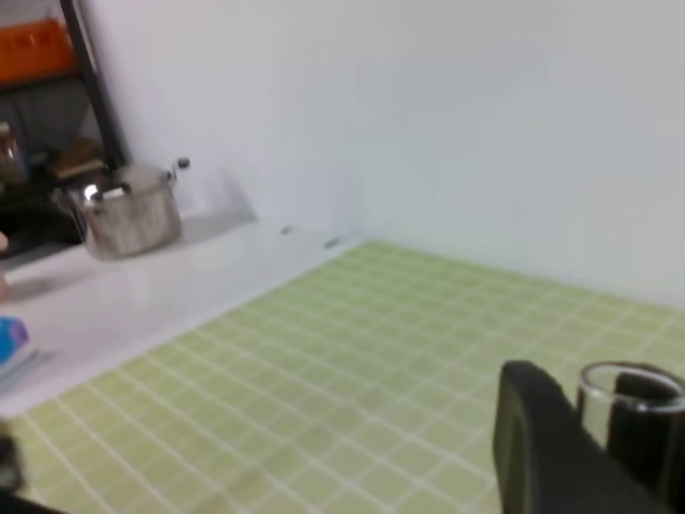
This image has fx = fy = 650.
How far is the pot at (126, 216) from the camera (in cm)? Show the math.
Real span ≈ 18.0 cm
Edges: (123, 168), (151, 248)
Span in pixels = √((151 - 123)² + (248 - 168)²) = 85 px
Depth = focal length × real span / span in pixels = 650 × 18.0 / 85 = 137.6 cm
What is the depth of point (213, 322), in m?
0.90
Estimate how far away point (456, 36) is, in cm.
82.5
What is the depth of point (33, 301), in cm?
112.7
